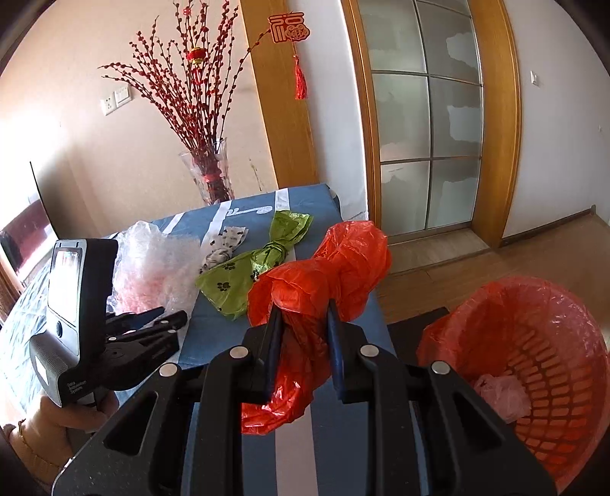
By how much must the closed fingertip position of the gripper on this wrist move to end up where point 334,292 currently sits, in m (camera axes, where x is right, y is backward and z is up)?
(0.015, 0.009, 0.014)

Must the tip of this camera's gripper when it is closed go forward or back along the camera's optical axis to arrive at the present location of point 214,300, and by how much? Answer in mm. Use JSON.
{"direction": "forward", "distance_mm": 114}

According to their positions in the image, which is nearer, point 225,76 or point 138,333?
point 138,333

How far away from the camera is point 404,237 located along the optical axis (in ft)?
4.849

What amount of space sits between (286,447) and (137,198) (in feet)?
3.646

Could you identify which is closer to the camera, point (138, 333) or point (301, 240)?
point (138, 333)

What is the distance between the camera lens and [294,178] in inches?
34.75

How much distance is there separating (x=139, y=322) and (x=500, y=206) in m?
1.716

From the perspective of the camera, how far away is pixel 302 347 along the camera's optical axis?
10.3 centimetres

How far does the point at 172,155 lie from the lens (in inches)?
30.88

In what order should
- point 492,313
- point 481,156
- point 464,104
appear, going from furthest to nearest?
point 481,156, point 464,104, point 492,313

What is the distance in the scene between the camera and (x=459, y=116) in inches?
40.11

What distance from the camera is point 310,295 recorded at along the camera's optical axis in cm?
10.8

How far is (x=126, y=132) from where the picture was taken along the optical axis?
26.88 inches

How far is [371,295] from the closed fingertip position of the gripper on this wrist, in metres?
0.129

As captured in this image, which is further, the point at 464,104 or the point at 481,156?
the point at 481,156

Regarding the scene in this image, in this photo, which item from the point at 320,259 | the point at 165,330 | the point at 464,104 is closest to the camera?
the point at 320,259

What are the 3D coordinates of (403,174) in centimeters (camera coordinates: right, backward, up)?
(57.2, -123.0, 42.8)

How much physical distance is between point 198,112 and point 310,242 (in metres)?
0.415

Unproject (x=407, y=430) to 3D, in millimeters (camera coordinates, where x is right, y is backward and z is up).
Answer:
(26, -42, -46)

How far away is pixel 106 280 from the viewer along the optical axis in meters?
0.117

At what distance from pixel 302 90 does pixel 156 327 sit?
1.311ft

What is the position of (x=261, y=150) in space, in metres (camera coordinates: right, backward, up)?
(-0.161, -0.822, 0.368)

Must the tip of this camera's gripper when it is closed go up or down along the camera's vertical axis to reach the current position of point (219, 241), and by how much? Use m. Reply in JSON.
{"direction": "up", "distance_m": 0.047}

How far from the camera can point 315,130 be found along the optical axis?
2.621ft

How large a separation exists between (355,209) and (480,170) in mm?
1051

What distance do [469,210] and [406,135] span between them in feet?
2.608
